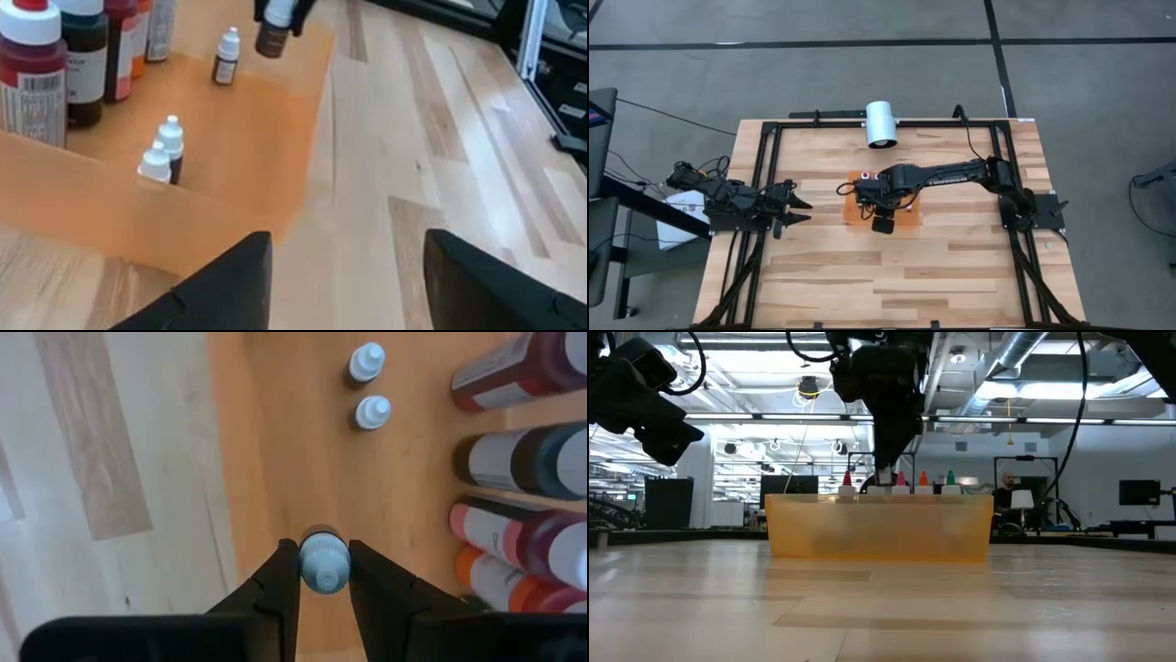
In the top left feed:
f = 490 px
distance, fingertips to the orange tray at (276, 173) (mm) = 256
